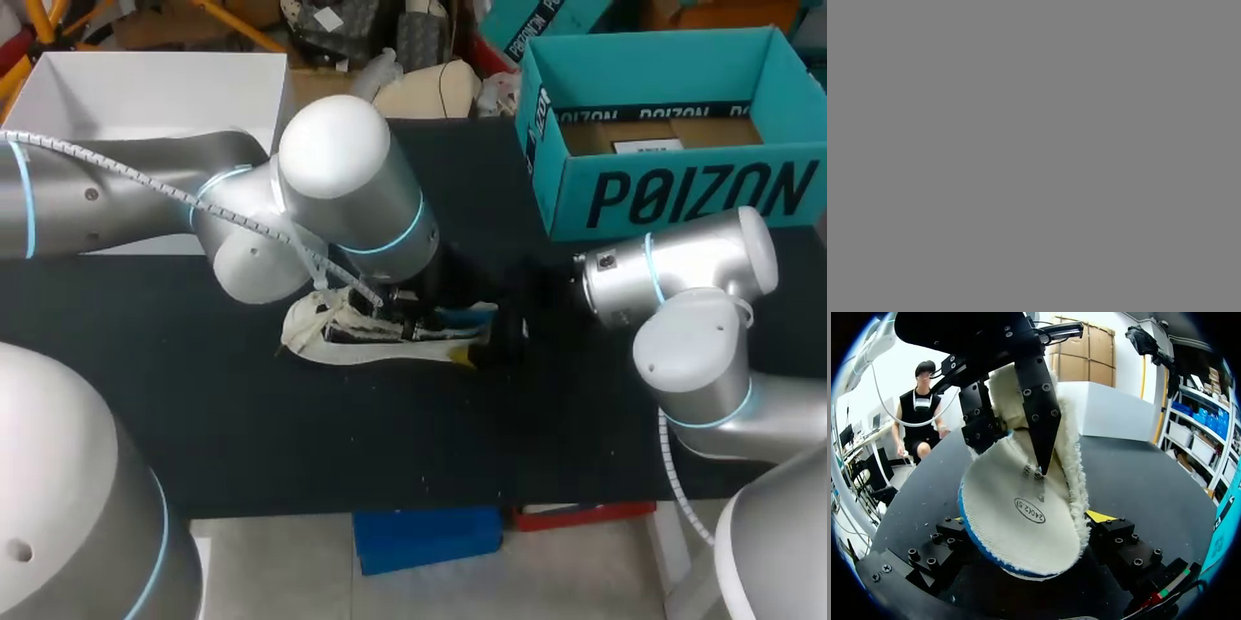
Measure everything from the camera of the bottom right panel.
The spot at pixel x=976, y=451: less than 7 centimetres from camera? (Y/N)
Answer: N
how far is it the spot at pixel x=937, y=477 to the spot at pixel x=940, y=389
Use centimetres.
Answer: Around 13.1 centimetres
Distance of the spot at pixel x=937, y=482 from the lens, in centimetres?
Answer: Around 15.5 centimetres
